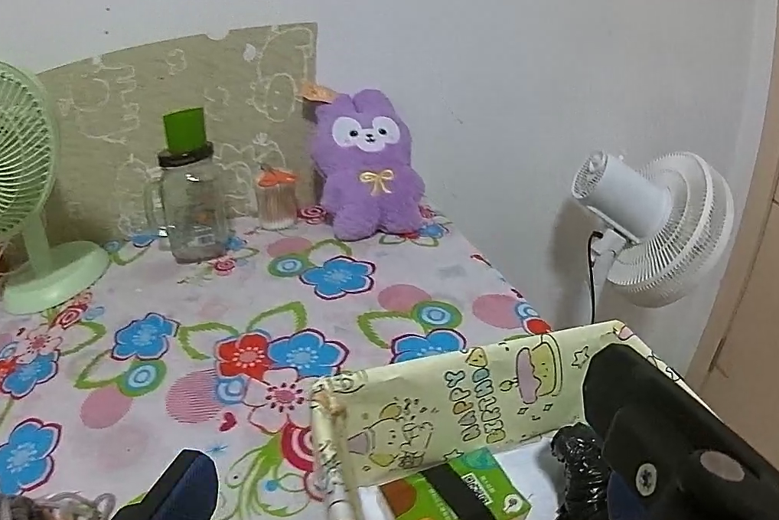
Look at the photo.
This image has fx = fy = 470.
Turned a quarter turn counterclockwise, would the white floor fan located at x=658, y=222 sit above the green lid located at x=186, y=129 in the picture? yes
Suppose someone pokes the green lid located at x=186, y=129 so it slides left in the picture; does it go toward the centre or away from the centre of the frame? away from the centre
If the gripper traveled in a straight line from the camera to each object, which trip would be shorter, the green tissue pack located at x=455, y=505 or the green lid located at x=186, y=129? the green tissue pack
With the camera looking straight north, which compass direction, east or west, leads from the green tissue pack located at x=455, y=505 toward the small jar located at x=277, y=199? west
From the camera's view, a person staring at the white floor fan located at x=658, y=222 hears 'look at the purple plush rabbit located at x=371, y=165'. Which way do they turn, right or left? left
